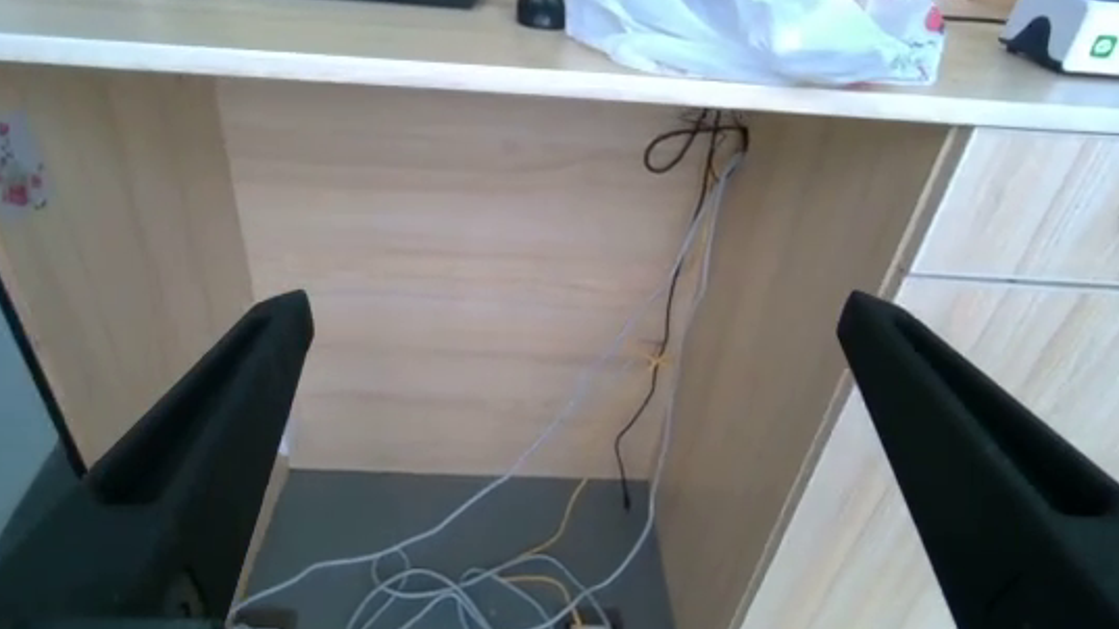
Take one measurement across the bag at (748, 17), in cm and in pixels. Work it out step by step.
Actual size ≈ 28.9 cm
Edge pixels: (565, 12), (940, 24)
Apparent size = √((940 − 565)² + (24 − 12)²) = 375 px
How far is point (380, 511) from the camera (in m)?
1.242
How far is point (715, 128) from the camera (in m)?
0.895
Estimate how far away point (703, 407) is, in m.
1.032
